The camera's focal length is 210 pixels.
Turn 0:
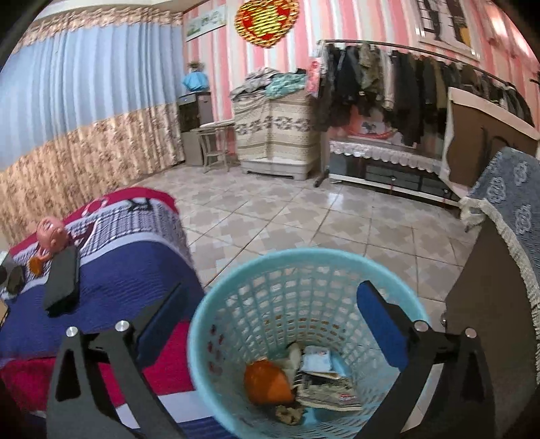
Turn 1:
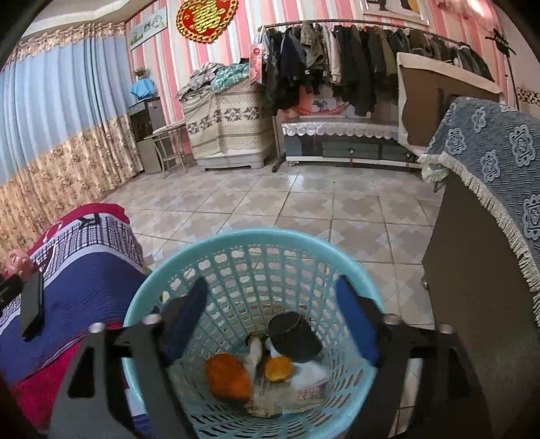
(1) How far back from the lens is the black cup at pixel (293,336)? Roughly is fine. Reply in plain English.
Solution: The picture puts the black cup at pixel (293,336) at a depth of 11 in.
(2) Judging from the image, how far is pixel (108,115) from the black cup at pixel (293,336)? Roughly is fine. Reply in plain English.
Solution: The 3D distance between pixel (108,115) and the black cup at pixel (293,336) comes to 120 in.
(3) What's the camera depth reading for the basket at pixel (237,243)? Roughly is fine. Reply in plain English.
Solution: The picture puts the basket at pixel (237,243) at a depth of 10 in.
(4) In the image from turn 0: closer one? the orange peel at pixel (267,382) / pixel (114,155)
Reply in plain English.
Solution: Looking at the orange peel at pixel (267,382) and pixel (114,155), what sits nearer the lens is the orange peel at pixel (267,382).
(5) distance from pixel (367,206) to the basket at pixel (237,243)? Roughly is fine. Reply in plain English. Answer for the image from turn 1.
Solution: The Euclidean distance from pixel (367,206) to the basket at pixel (237,243) measures 43 in.
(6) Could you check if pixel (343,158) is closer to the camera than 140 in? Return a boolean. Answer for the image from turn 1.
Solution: true
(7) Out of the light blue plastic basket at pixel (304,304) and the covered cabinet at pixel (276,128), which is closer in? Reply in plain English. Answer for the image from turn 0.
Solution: Checking the light blue plastic basket at pixel (304,304) against the covered cabinet at pixel (276,128), the one with less depth is the light blue plastic basket.
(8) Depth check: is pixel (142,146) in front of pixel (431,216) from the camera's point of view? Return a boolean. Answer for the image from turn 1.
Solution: false
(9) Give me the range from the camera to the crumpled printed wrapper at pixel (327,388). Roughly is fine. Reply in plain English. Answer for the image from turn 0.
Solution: The crumpled printed wrapper at pixel (327,388) has a depth from the camera of 8 in.
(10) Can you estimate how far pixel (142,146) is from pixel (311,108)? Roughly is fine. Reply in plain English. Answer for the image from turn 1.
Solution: Taking depth into account, pixel (311,108) and pixel (142,146) are 84 in apart.
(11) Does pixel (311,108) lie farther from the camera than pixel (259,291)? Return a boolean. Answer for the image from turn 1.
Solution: true
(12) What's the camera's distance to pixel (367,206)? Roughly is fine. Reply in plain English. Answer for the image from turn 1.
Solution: Pixel (367,206) sits 46 in from the camera.
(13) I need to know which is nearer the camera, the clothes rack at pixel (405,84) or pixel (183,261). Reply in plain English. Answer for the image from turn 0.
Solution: Comparing how far the clothes rack at pixel (405,84) and pixel (183,261) are from the camera, the nearer is pixel (183,261).
